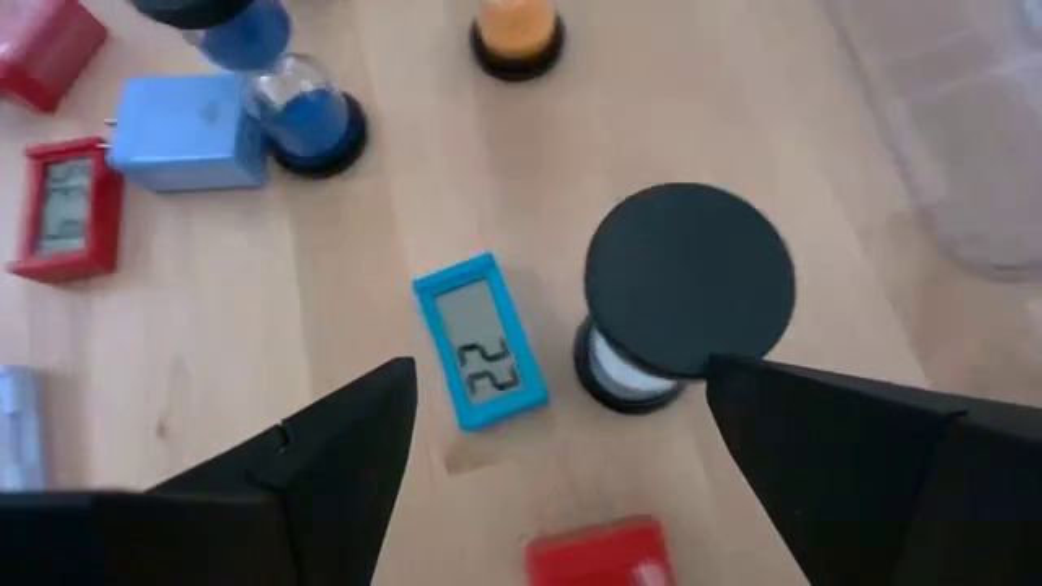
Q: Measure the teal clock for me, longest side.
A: Approximately 6.2 cm.
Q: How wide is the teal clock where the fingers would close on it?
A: 3.5 cm, roughly.
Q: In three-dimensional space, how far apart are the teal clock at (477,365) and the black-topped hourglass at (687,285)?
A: ~10.4 cm
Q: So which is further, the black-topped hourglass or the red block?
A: The red block is the farther one.
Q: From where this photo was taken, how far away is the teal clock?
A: 20.2 cm or so.
